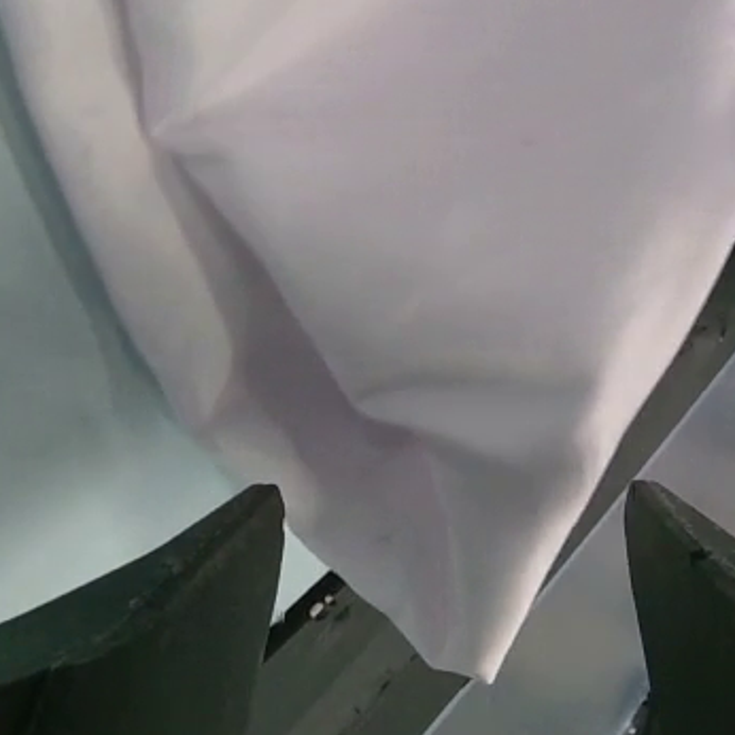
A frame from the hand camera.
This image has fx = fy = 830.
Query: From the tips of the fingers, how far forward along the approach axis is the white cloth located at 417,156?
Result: ~39mm
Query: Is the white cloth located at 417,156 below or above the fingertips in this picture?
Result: Above
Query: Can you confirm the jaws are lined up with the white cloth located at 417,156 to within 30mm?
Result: No
